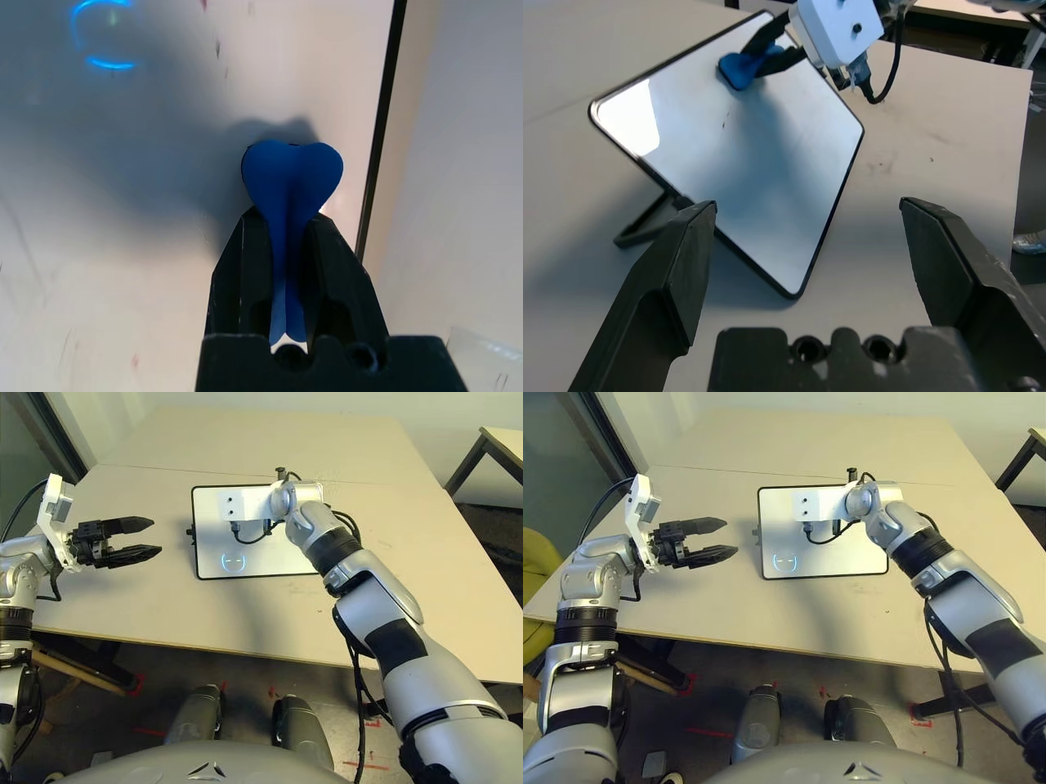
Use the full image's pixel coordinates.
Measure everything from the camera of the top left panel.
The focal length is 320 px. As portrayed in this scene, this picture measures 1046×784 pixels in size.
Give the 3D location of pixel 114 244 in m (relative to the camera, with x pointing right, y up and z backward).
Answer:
(-0.050, -0.017, -0.113)

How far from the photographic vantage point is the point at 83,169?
9.9 centimetres

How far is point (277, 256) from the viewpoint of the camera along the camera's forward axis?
0.354 ft

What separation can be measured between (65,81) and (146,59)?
2.3 cm

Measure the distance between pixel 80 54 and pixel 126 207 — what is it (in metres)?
0.049

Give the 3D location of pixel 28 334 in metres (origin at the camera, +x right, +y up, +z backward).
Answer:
(-0.079, -0.048, -0.110)

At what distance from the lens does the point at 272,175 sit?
0.365 feet

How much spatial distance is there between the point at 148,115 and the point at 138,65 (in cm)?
1.5

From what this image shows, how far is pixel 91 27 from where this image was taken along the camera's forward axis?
8.5cm

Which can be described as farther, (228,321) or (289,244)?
(289,244)

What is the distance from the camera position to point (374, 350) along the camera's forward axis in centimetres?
6.2

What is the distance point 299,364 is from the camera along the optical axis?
0.064m

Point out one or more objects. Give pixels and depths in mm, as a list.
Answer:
- whiteboard (124,205): 109 mm
- blue eraser (293,175): 111 mm

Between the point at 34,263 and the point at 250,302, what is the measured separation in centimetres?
7.4

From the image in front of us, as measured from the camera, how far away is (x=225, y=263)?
3.51 inches

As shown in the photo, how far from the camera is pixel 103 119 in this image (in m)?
0.096

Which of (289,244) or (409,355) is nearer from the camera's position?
(409,355)
